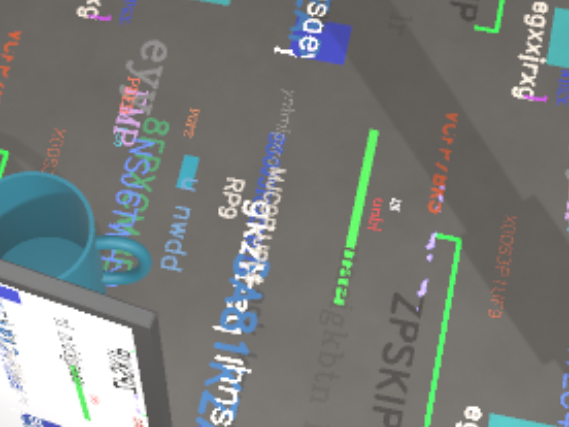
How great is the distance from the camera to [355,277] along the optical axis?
1.210m

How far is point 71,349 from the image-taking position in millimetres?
744

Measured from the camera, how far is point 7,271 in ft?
2.278

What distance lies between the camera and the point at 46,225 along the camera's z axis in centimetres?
119.9

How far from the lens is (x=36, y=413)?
857 millimetres

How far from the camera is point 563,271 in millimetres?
1216
